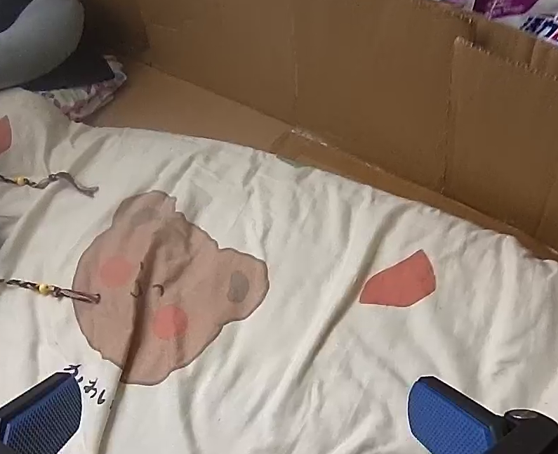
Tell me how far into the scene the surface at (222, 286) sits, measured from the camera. 0.496 m.
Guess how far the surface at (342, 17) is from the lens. 0.506 m.
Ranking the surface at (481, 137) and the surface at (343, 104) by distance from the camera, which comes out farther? The surface at (343, 104).
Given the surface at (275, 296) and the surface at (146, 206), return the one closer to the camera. The surface at (275, 296).
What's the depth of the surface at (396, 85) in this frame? 0.512 m.
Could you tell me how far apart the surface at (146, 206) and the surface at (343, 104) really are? 0.251 m.
